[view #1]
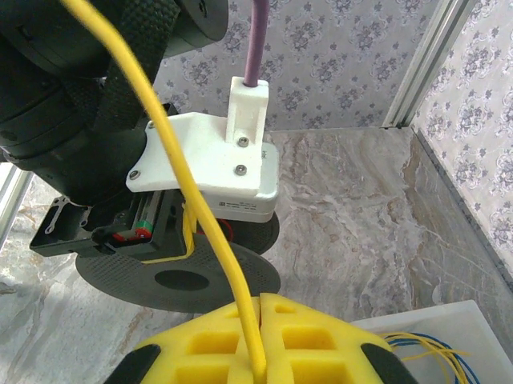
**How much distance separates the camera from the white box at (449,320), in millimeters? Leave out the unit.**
339

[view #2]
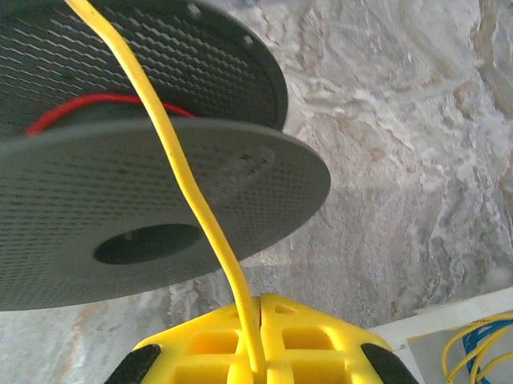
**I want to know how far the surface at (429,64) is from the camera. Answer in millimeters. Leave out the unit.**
345

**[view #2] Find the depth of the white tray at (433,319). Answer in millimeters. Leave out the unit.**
177

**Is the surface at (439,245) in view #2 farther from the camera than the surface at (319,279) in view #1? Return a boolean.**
False

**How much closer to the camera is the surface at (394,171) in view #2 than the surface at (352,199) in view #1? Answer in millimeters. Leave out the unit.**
227

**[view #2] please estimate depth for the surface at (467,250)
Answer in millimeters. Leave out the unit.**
260

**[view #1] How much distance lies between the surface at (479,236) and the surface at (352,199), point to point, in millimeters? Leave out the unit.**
201

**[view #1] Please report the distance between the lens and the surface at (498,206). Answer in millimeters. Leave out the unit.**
460

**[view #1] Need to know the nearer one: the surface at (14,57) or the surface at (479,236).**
surface at (14,57)

